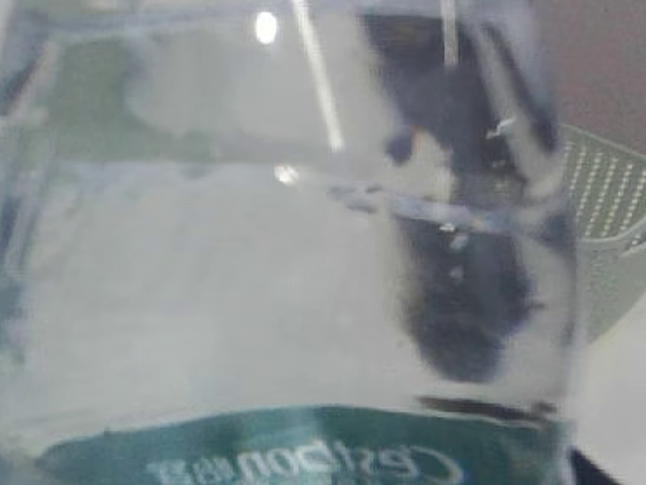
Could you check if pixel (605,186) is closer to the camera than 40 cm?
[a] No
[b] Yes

[a] No

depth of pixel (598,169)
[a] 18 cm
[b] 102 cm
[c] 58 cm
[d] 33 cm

[c] 58 cm

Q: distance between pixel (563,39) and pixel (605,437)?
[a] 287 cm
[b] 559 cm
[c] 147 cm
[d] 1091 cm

[c] 147 cm

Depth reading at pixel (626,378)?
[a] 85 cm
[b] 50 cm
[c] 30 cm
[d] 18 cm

[b] 50 cm

